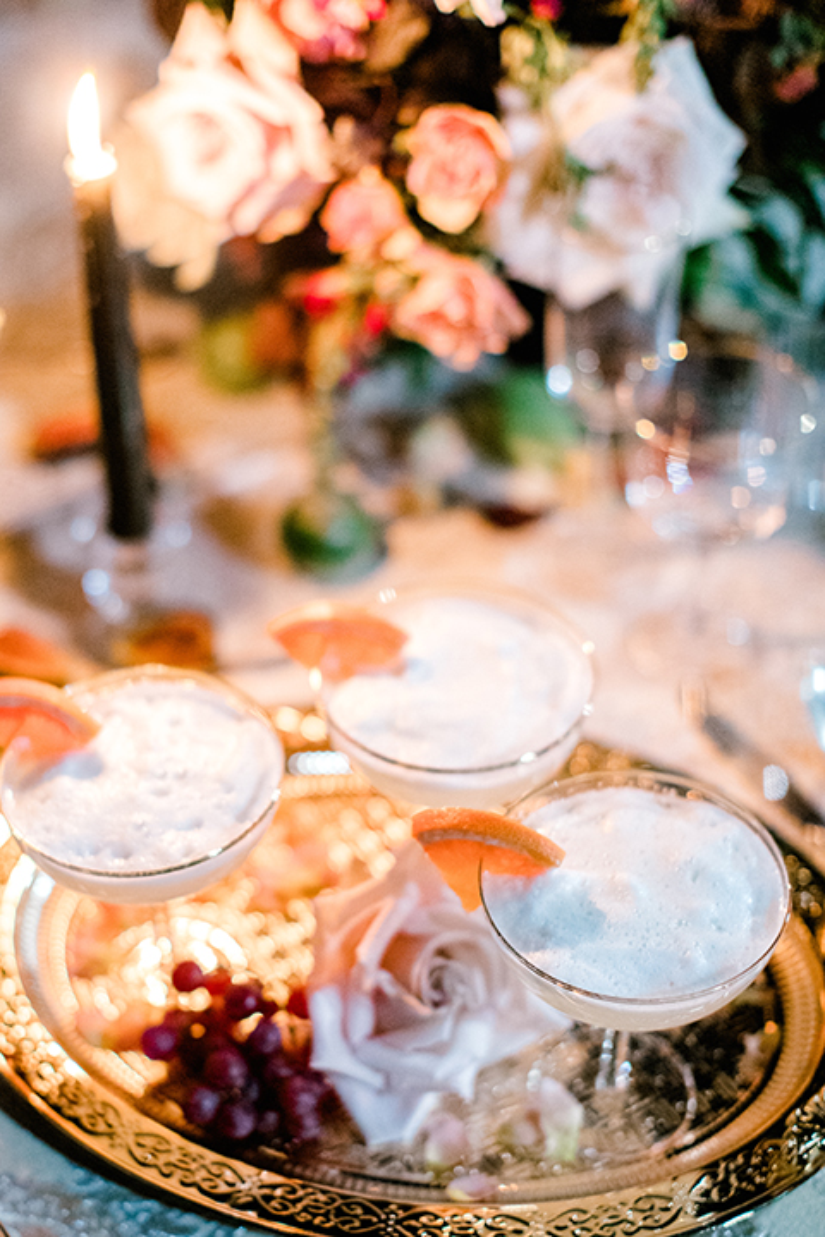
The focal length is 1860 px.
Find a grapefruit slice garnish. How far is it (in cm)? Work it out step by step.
Pixel: (478, 846)
Edge pixels: (413, 835), (561, 861)
Apparent size = sqrt((561 - 413)^2 + (861 - 835)^2) = 150 px
Actual size: about 4.9 cm
Depth = focal length * actual size / apparent size = 1860 * 4.9 / 150 = 60.8 cm
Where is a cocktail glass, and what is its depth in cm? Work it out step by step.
Pixel: (638, 935)
Edge pixels: (624, 1158), (648, 773)
Apparent size = sqrt((648 - 624)^2 + (1158 - 773)^2) = 386 px
Actual size: about 13.1 cm
Depth = focal length * actual size / apparent size = 1860 * 13.1 / 386 = 63.1 cm
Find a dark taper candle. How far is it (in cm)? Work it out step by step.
Pixel: (109, 325)
Edge pixels: (81, 78), (136, 538)
Apparent size = sqrt((136 - 81)^2 + (538 - 78)^2) = 463 px
Actual size: about 20.3 cm
Depth = focal length * actual size / apparent size = 1860 * 20.3 / 463 = 81.6 cm
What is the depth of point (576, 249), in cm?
81.3
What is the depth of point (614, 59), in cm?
76.0
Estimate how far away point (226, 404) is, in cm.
104.2
